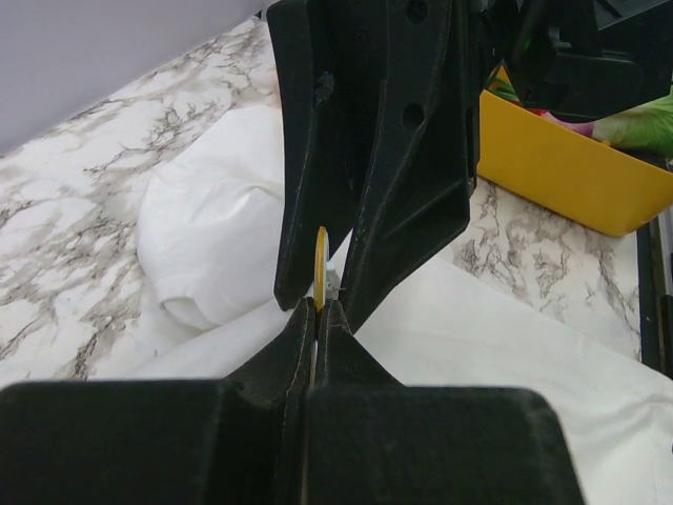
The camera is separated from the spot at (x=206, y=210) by 44.0 cm.
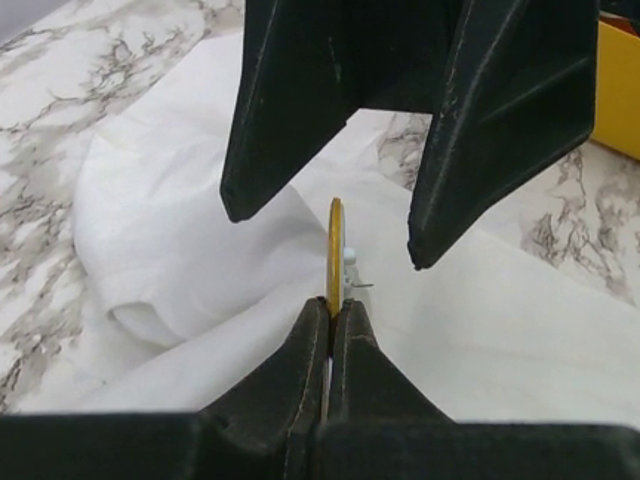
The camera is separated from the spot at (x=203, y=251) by 41.4 cm.
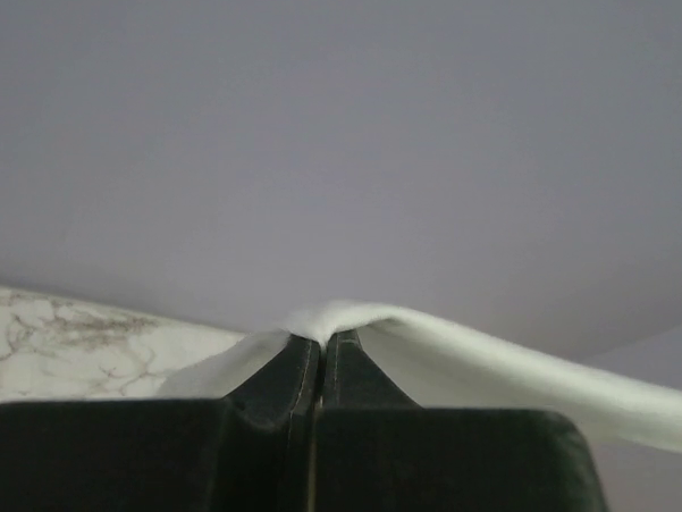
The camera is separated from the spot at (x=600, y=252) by 59.9 cm.
